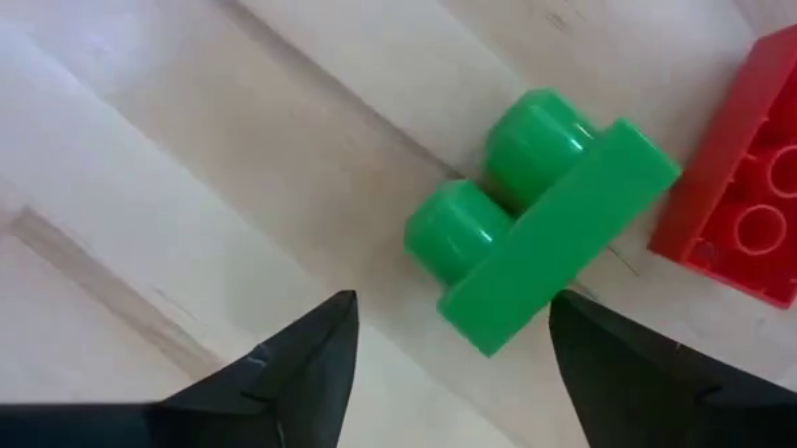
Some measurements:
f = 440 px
- the red block at pixel (761, 201) sideways distance from gripper: right by 7.5 centimeters
- gripper tip distance to the green block at pixel (541, 220): 2.9 centimeters
- hand-cam up/down offset from the gripper axis to the red block at pixel (761, 201): up by 2.6 centimeters
